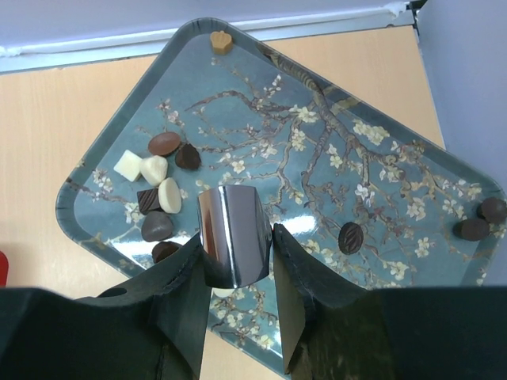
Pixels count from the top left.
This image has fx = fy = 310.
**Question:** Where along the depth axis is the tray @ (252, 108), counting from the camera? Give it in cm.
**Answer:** 37.5 centimetres.

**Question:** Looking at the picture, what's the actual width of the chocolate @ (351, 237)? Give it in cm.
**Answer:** 2.6 centimetres.

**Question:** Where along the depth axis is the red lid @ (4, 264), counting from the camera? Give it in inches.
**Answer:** 13.3 inches.

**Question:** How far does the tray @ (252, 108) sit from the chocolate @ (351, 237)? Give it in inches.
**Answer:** 7.4 inches.

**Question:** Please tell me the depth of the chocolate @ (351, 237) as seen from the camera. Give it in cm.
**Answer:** 33.9 centimetres.

